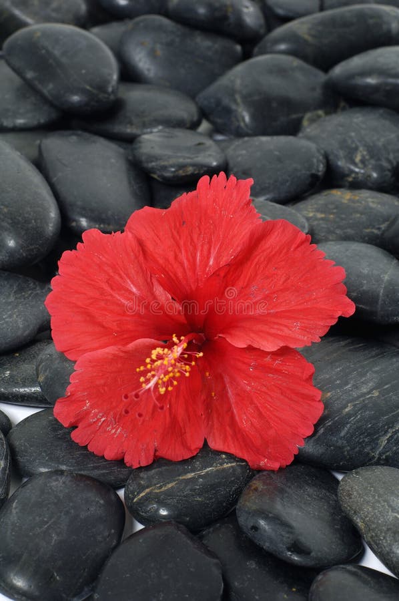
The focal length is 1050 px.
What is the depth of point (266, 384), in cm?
34.7
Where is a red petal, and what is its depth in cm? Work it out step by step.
Location: (131, 414)
Edge pixels: (69, 386), (203, 437)
Apparent size = √((203 − 69)² + (437 − 386)²) = 143 px
Physical size ≈ 4.8 cm
Distance = focal length × physical size ÷ apparent size = 1050 × 4.8 ÷ 143 = 35.2 cm
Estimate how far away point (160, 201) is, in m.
0.48
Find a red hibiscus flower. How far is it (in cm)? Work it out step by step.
Location: (193, 331)
Edge pixels: (54, 409), (323, 259)
Apparent size = √((323 − 54)² + (409 − 259)²) = 308 px
Physical size ≈ 10.3 cm
Distance = focal length × physical size ÷ apparent size = 1050 × 10.3 ÷ 308 = 35.1 cm
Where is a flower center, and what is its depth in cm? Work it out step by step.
Location: (167, 366)
Edge pixels: (133, 395), (194, 334)
Apparent size = √((194 − 133)² + (395 − 334)²) = 86 px
Physical size ≈ 2.8 cm
Distance = focal length × physical size ÷ apparent size = 1050 × 2.8 ÷ 86 = 34.2 cm
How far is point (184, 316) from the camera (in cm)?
36.2
